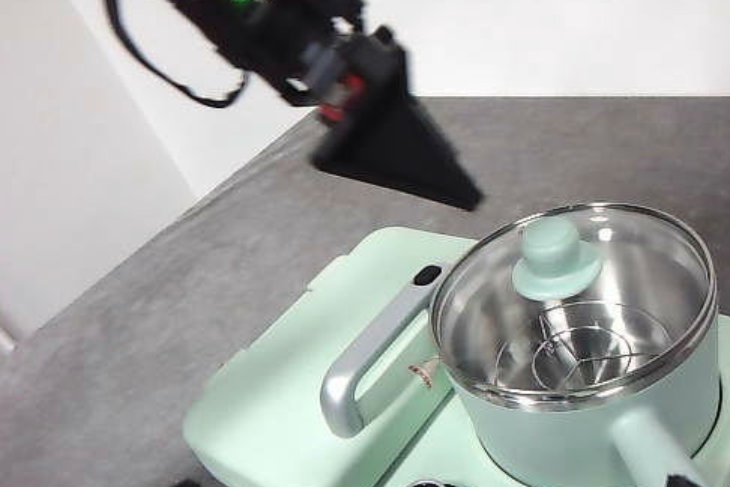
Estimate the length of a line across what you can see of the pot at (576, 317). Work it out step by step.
True span ≈ 20.6 cm
Opposite edges: (395, 297), (718, 381)
Span in the image = √((718 − 395)² + (381 − 297)²) = 334 px
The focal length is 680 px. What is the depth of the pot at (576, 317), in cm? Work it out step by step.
Depth = focal length × true span / span in the image = 680 × 20.6 / 334 = 41.9 cm
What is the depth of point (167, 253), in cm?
89.2
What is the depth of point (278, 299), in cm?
73.1
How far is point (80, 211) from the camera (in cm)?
146.1
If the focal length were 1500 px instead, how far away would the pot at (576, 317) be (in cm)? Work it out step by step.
Depth = focal length × true span / span in the image = 1500 × 20.6 / 334 = 92.5 cm
